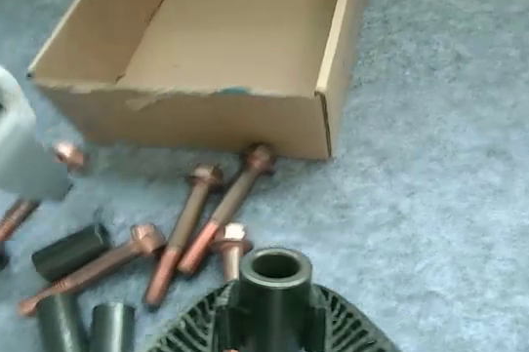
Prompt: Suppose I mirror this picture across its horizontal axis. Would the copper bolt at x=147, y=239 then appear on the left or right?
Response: left

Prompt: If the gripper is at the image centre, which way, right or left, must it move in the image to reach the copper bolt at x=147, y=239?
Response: left

